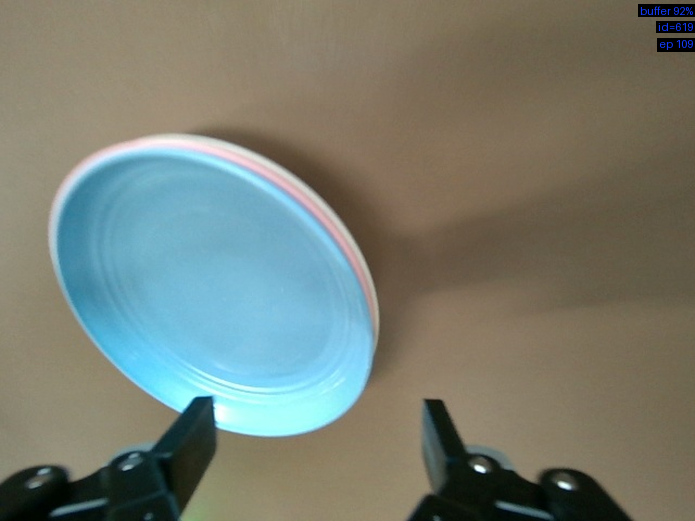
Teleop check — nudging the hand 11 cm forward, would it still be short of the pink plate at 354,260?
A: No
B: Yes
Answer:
A: No
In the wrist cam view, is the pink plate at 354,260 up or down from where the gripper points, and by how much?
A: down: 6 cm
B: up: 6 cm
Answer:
B: up: 6 cm
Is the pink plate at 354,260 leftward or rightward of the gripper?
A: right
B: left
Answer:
A: right
